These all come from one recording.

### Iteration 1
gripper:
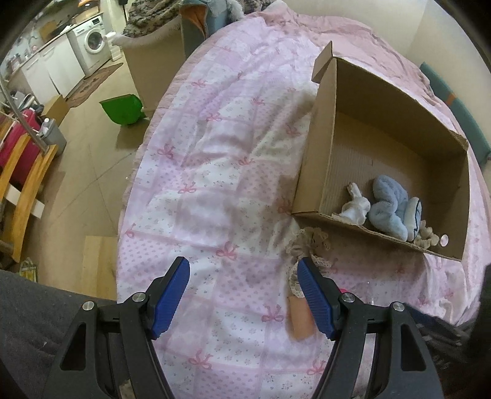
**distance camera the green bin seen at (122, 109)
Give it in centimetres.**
75.8 cm

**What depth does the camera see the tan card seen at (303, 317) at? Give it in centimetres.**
16.9 cm

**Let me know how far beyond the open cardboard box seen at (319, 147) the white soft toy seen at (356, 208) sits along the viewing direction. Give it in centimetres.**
3.6 cm


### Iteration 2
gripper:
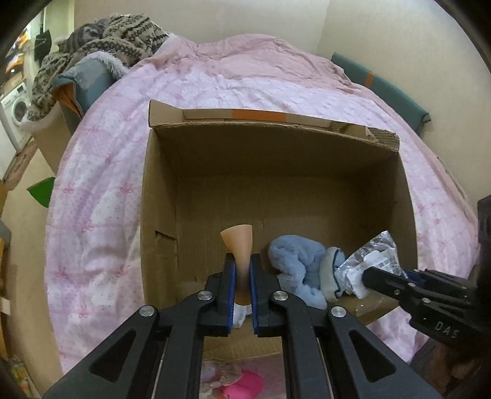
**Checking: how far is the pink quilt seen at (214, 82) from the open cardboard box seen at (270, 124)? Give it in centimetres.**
62.4 cm


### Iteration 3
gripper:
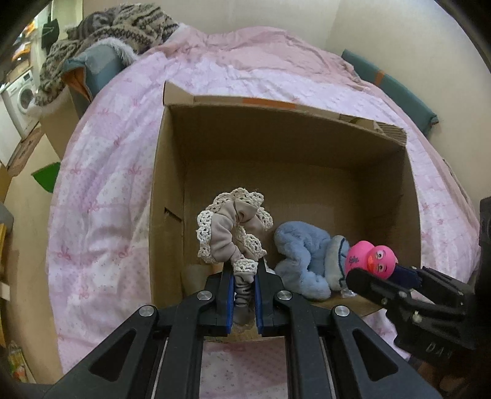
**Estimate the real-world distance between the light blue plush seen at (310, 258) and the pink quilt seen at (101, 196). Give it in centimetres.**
29.7 cm

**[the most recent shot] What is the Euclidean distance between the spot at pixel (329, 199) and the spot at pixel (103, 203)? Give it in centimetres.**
32.7 cm

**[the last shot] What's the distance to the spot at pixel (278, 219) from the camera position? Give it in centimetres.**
23.2 cm

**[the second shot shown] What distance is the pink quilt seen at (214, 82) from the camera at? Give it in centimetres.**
59.9 cm

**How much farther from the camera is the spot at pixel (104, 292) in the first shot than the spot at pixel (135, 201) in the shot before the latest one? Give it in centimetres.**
21.8 cm

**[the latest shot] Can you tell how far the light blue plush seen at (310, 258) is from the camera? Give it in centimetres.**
19.9 cm

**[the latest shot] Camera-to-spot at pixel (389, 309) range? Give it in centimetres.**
8.4 cm

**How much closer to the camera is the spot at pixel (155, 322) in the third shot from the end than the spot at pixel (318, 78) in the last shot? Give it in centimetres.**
70.6 cm

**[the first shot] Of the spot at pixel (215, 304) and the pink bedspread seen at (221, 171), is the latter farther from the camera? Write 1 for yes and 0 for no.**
1

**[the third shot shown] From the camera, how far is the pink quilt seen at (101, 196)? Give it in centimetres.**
22.3 cm

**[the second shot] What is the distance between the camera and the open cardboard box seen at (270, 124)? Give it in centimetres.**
14.7 cm

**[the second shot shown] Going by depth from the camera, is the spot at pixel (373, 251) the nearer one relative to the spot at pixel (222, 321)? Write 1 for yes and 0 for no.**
0

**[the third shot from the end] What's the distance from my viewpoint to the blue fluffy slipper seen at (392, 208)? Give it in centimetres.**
19.5 cm

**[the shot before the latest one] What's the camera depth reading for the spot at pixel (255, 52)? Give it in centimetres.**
95.0 cm

